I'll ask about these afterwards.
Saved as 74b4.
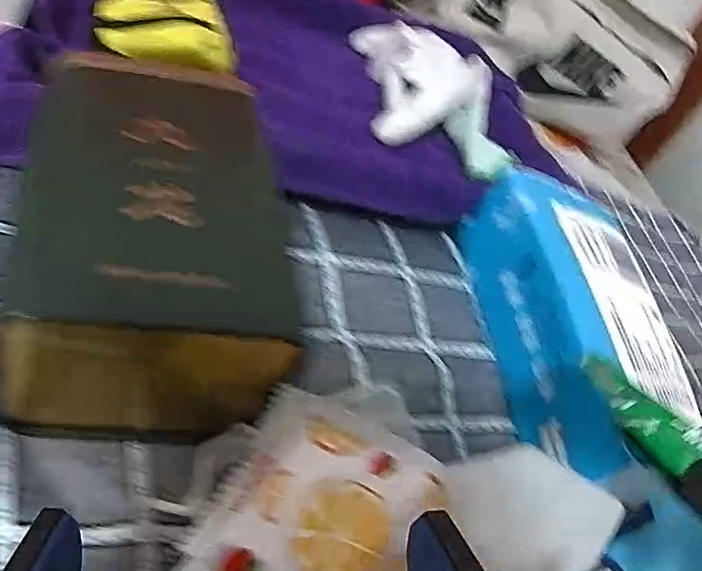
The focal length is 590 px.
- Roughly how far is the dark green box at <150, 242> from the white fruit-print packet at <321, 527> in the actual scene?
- ~8.5 centimeters.
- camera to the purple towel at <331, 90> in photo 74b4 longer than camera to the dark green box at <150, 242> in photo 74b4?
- Yes.
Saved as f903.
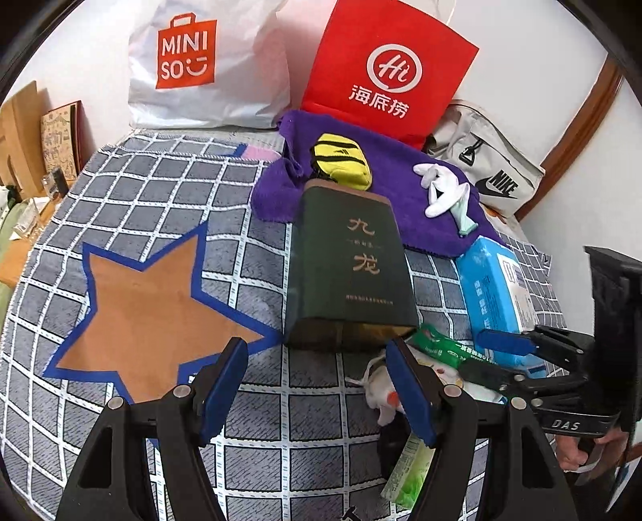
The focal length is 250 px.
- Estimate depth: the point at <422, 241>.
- ~25.0 centimeters.
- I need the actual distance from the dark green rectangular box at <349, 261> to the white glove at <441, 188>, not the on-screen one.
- ~26.4 centimeters.
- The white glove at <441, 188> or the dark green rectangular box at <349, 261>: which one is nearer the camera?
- The dark green rectangular box.
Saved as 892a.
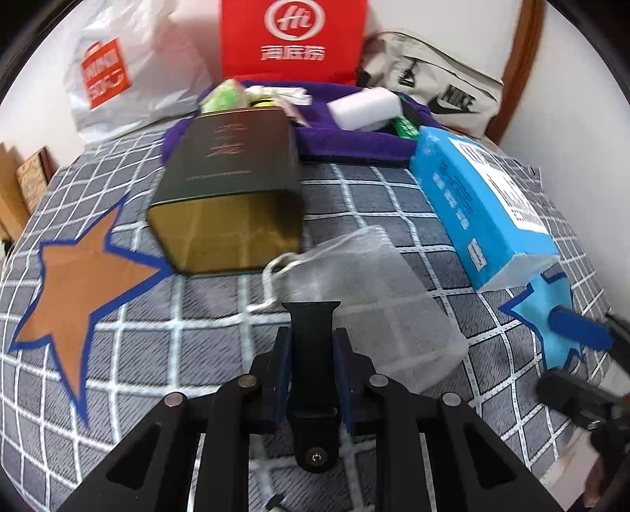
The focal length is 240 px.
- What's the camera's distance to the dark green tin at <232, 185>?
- ~9.6 centimeters.
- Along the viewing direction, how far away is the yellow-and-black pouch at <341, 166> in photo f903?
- ~25.5 centimeters.
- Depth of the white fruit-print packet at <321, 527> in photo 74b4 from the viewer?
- ~14.1 centimeters.
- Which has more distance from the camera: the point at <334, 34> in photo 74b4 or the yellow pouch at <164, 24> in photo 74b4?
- The point at <334, 34> in photo 74b4.
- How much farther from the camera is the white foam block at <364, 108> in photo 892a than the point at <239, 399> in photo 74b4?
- 7.0 centimeters.
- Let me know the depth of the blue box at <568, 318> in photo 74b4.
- ~23.4 centimeters.
